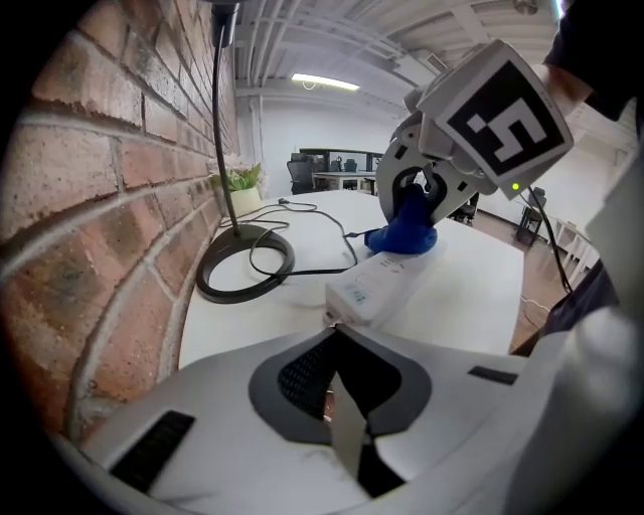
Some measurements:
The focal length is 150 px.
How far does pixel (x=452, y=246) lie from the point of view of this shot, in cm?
25.0 centimetres
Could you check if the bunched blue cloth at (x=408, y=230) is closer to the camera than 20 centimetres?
Yes
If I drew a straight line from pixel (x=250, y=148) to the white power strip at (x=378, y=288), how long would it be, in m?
3.846 metres
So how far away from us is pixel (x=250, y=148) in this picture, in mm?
2638 millimetres
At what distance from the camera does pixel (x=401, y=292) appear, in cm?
12.2 centimetres
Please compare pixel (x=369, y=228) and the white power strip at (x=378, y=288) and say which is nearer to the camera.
The white power strip at (x=378, y=288)
